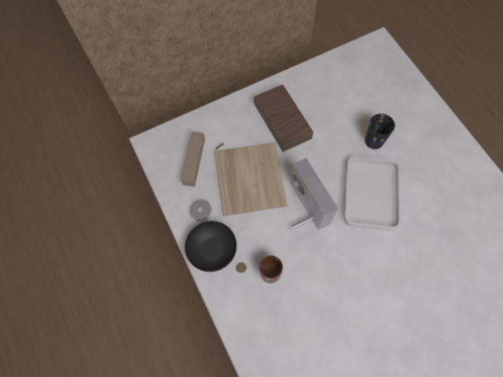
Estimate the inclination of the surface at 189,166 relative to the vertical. around 90°
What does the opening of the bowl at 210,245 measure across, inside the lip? around 9.7 centimetres
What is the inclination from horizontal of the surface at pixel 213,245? around 0°
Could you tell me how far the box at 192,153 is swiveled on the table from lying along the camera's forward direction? around 11°
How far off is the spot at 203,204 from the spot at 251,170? around 12.3 centimetres
